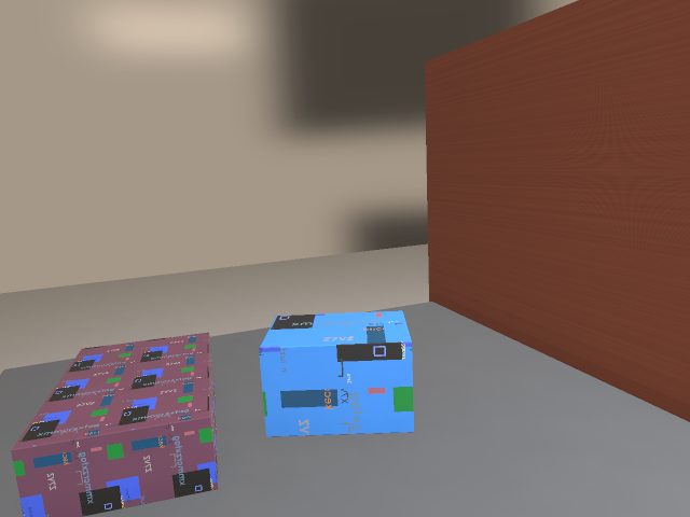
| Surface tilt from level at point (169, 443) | 90° |
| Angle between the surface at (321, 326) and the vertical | 90° |
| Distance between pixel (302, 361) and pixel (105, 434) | 188 millimetres |
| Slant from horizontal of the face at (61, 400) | 0° |
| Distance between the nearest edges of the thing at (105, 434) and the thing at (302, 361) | 51 millimetres |
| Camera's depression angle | 11° |
